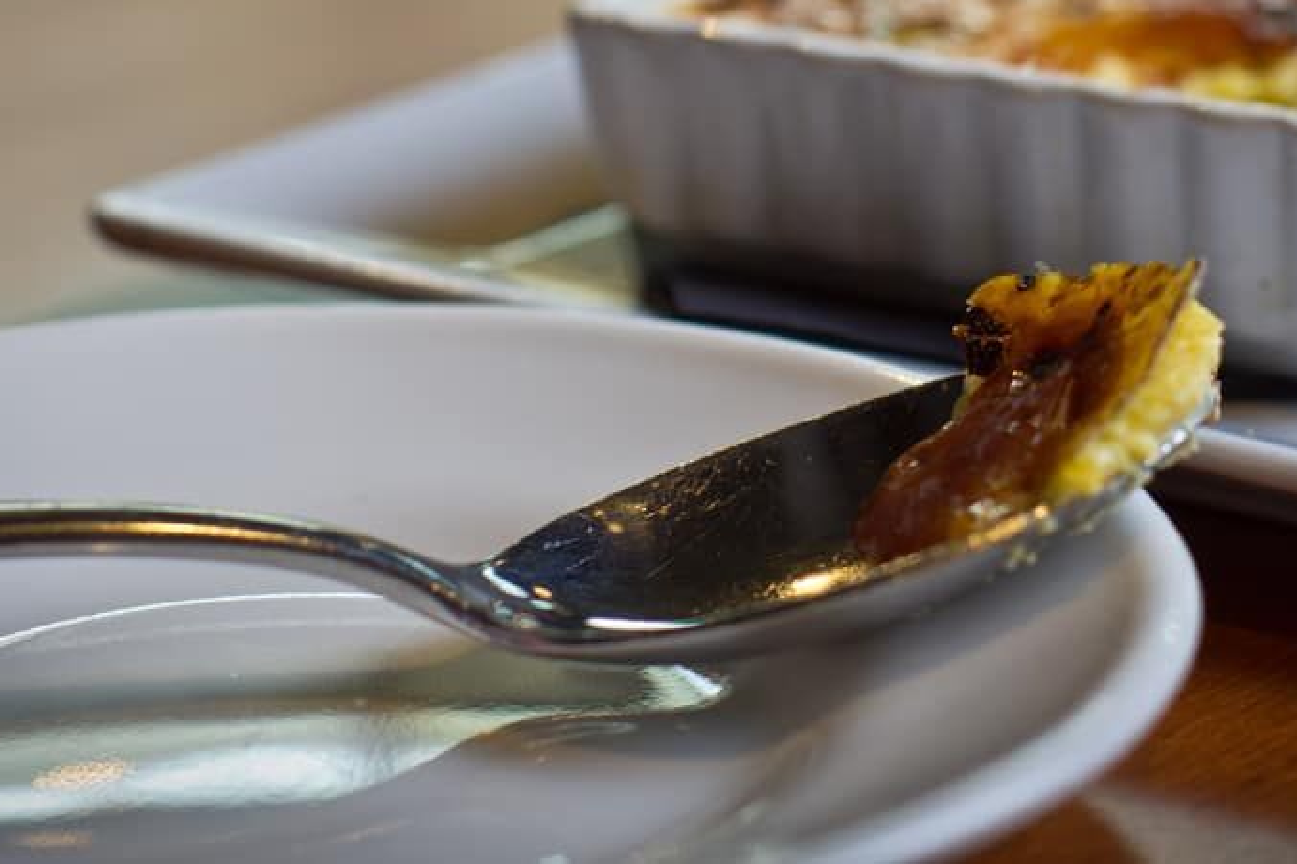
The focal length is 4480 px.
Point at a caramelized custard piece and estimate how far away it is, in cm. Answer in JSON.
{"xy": [1052, 401], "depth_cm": 39.7}
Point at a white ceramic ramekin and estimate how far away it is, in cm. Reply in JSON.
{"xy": [1213, 167], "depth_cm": 47.6}
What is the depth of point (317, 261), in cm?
50.4
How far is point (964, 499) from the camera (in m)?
0.392
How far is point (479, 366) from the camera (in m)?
0.430
